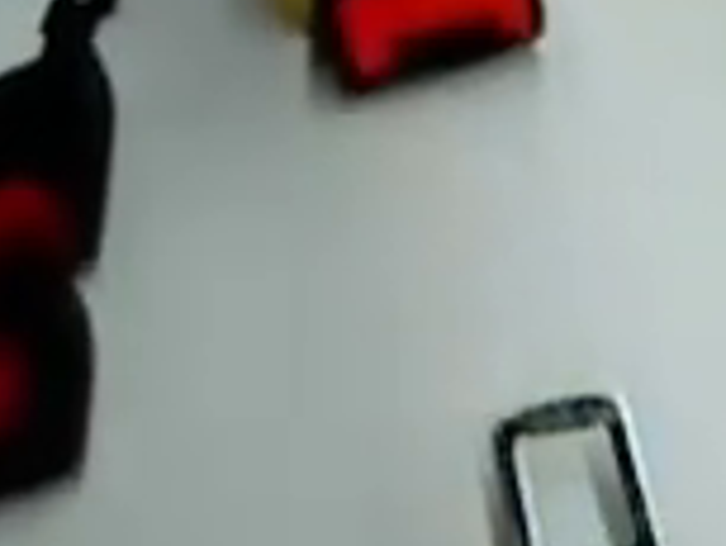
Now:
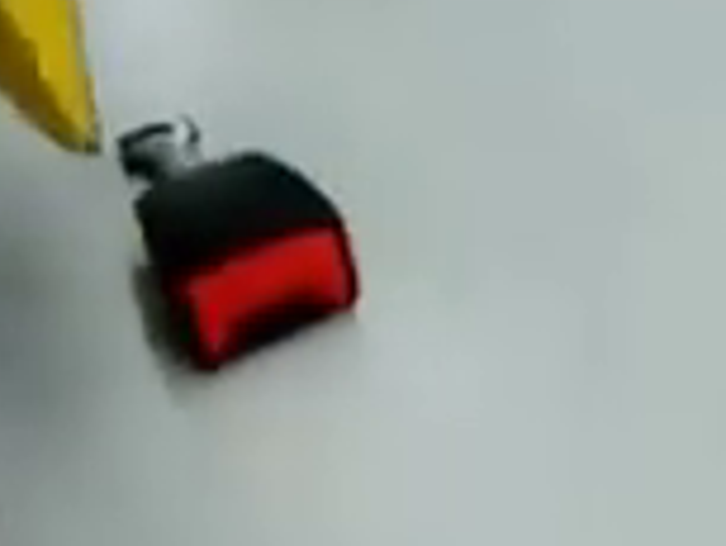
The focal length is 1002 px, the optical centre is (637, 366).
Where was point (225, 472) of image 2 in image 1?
[360, 203]
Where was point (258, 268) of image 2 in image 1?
out of view
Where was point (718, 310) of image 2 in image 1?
out of view
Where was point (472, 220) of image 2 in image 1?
out of view
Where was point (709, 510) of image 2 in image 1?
out of view
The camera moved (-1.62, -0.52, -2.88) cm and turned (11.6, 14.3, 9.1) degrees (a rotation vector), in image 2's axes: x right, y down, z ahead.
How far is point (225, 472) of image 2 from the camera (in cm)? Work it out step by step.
In image 1: (360, 203)
Lens distortion: too large to triangulate
Depth by eye: about 22.0 cm
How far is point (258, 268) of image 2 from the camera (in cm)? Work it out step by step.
In image 1: out of view, so can't triangulate
Depth by eye: about 23.9 cm
